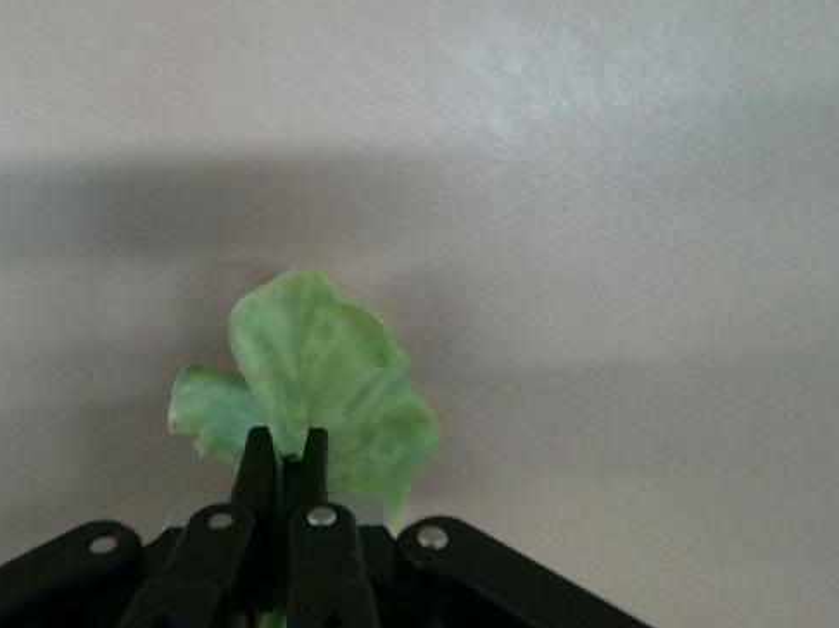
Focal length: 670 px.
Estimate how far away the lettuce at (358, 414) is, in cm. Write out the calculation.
Actual span ≈ 5.7 cm
Opposite edges: (231, 348), (430, 452)
Apparent span = sqrt((430 - 231)^2 + (452 - 348)^2) = 225 px
Depth = focal length * actual span / apparent span = 670 * 5.7 / 225 = 17.0 cm
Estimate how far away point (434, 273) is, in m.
0.191
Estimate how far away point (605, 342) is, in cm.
19.1
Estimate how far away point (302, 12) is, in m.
0.186
